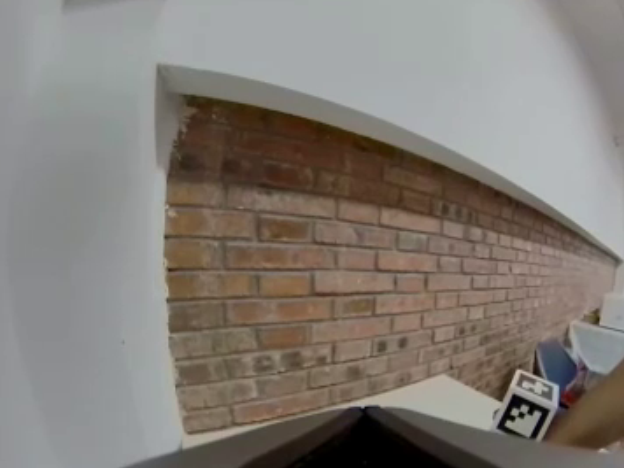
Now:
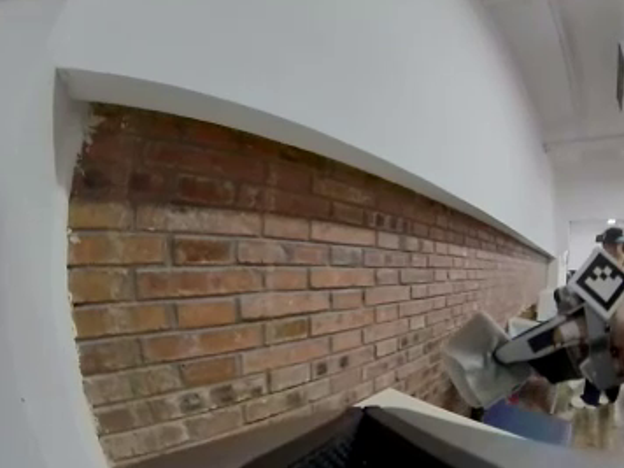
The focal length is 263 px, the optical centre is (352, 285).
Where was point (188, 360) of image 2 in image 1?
[265, 325]
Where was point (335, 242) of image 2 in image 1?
[402, 228]
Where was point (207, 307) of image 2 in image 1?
[285, 279]
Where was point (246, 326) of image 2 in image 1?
[318, 300]
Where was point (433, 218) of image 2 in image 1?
[498, 209]
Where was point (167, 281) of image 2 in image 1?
[252, 254]
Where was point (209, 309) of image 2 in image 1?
[287, 281]
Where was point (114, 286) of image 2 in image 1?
[206, 256]
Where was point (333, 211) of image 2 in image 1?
[402, 198]
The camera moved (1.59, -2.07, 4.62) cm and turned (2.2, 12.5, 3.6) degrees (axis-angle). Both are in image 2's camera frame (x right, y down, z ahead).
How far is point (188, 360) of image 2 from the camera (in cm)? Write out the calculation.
Same point in image 1: (265, 325)
Lens distortion: too large to triangulate
Depth by eye ≈ 44.6 cm
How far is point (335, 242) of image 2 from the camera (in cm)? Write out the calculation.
Same point in image 1: (402, 228)
Lens distortion: small
Corrected for the turn = (402, 228) rotated by (-2.2, -12.5, -3.6) degrees = (341, 238)
Shift in x = 341 − 335 = 6 px, too small to triangulate
Depth by eye ≈ 68.2 cm
